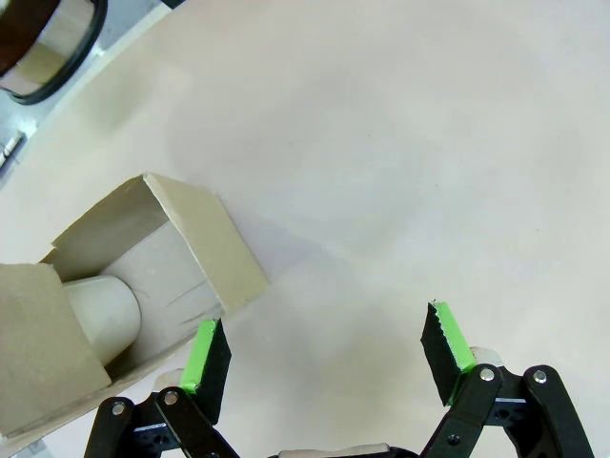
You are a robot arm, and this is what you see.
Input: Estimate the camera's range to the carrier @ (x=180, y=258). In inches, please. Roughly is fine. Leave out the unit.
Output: 10
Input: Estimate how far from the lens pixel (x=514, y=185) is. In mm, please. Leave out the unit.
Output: 220
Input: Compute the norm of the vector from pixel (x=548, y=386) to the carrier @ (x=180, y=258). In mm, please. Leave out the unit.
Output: 242
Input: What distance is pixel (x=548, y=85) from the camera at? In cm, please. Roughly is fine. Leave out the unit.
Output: 22
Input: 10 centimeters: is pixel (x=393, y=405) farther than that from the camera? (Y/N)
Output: Y
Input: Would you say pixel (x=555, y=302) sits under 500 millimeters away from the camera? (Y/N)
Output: Y
